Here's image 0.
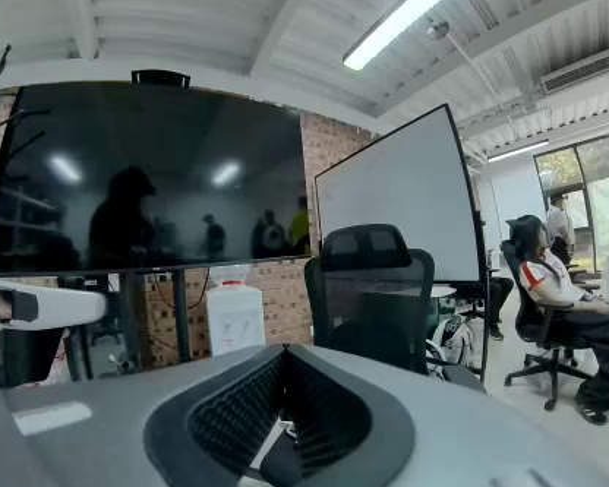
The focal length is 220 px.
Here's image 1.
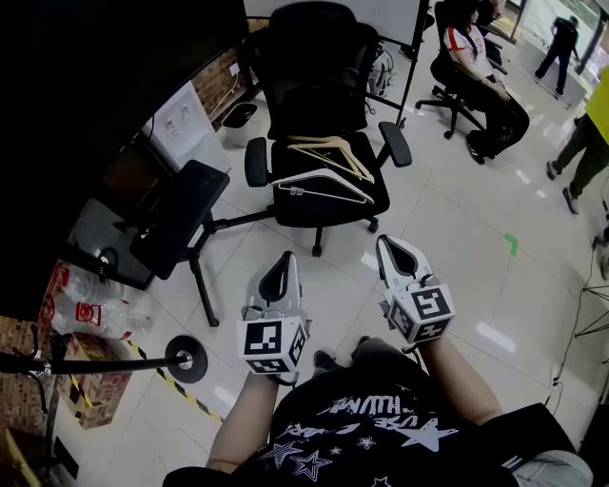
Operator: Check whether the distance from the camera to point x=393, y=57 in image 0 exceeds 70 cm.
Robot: Yep
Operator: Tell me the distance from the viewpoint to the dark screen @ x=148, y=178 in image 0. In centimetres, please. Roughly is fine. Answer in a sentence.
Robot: The dark screen @ x=148, y=178 in image 0 lies at roughly 58 cm from the camera.
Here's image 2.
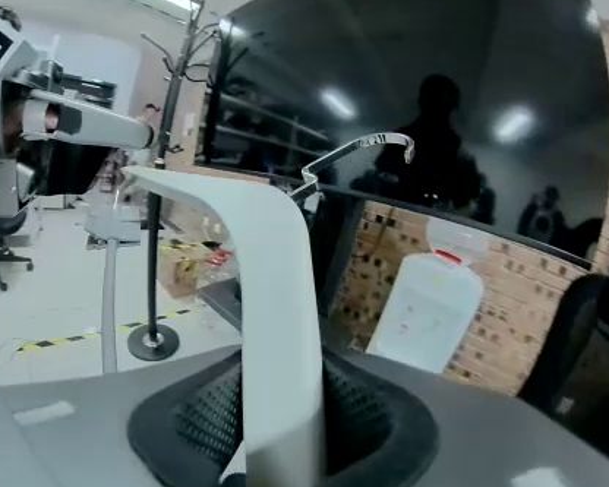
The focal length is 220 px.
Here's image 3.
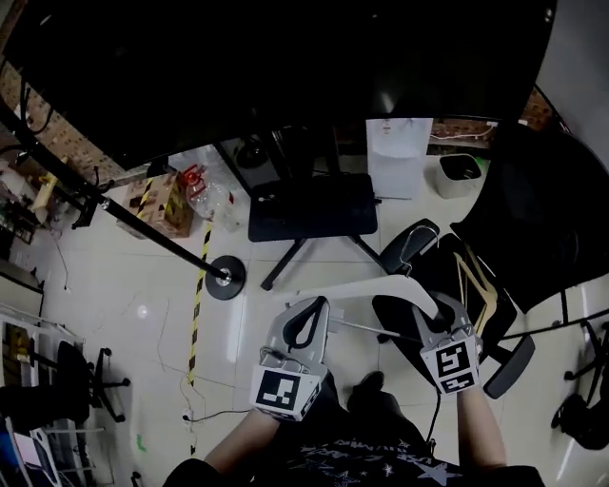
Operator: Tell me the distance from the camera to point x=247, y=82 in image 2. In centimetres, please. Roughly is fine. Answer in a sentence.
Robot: The estimated depth of point x=247, y=82 in image 2 from the camera is 59 cm.
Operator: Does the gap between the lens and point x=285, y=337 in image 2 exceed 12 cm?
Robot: Nope
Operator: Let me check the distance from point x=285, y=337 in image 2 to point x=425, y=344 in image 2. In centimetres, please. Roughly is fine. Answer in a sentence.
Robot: The straight-line distance between point x=285, y=337 in image 2 and point x=425, y=344 in image 2 is 79 cm.
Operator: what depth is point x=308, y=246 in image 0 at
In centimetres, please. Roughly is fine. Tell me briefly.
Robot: Point x=308, y=246 in image 0 sits 89 cm from the camera.
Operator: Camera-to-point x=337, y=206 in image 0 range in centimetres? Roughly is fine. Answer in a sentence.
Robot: In camera coordinates, point x=337, y=206 in image 0 has a depth of 156 cm.
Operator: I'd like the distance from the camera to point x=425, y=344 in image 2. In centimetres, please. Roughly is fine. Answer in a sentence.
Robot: Relative to the camera, point x=425, y=344 in image 2 sits at a depth of 68 cm.
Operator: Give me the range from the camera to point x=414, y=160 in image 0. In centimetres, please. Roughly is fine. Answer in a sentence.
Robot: The distance between the lens and point x=414, y=160 in image 0 is 103 cm.
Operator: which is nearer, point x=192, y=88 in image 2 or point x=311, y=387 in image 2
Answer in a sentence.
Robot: In the depth comparison of point x=192, y=88 in image 2 and point x=311, y=387 in image 2, the closer one is point x=311, y=387 in image 2.
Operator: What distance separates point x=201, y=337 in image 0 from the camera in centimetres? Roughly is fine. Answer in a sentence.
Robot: From the lens, point x=201, y=337 in image 0 is about 125 cm away.
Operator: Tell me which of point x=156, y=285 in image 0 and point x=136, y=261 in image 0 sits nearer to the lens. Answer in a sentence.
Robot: Between point x=156, y=285 in image 0 and point x=136, y=261 in image 0, the one closer to the camera is point x=136, y=261 in image 0.
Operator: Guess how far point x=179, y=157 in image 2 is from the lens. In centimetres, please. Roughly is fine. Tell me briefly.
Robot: The camera depth at point x=179, y=157 in image 2 is 260 cm.
